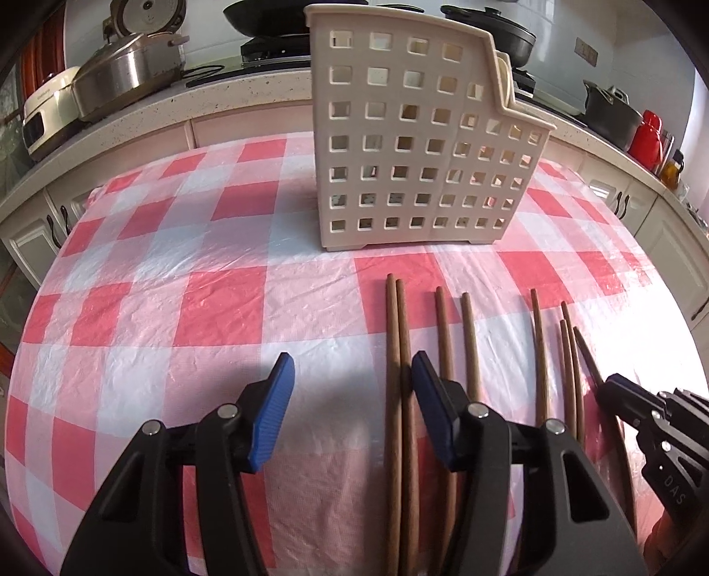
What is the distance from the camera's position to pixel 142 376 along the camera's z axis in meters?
0.12

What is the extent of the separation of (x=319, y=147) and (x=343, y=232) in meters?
0.06

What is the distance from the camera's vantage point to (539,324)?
145 millimetres

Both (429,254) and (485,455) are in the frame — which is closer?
(485,455)

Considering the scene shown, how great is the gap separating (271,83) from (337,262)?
0.849 feet

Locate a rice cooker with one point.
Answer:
(57,106)

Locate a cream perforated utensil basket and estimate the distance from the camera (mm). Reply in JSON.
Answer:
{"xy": [411, 146], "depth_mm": 127}

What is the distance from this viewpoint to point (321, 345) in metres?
0.14

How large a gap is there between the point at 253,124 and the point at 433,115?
29.2cm

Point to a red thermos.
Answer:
(647, 137)

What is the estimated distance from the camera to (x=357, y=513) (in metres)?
0.09

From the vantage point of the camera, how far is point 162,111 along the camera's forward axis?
0.23 m

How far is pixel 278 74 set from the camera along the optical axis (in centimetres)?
24.2

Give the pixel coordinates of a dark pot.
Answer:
[611, 110]

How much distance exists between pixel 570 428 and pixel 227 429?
168 mm

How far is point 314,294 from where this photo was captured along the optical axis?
0.521ft

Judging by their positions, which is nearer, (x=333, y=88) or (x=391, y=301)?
(x=333, y=88)

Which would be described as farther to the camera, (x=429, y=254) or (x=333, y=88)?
(x=429, y=254)

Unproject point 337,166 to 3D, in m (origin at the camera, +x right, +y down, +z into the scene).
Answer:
(-0.008, -0.064, 0.131)

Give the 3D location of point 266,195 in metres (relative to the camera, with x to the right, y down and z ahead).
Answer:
(-0.077, -0.086, 0.225)
